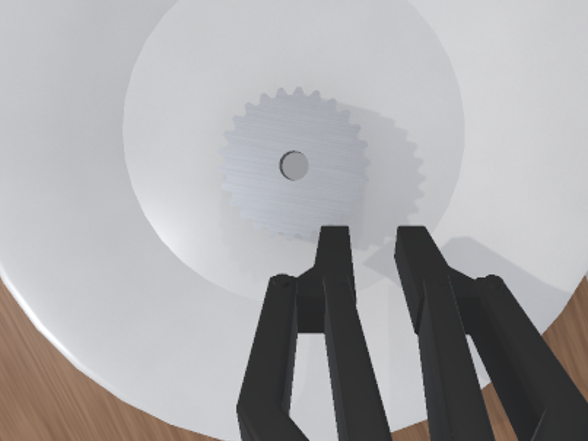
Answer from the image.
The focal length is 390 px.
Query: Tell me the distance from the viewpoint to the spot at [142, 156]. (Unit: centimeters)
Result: 15.1 centimetres
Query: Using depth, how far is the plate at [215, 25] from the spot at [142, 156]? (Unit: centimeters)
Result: 5.5 centimetres
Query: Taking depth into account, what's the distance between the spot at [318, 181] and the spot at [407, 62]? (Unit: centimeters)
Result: 5.5 centimetres
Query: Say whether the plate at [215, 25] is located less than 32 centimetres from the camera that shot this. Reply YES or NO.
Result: YES
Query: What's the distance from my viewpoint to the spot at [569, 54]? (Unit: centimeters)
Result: 12.4 centimetres
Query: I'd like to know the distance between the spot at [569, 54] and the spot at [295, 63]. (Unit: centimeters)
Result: 9.3 centimetres
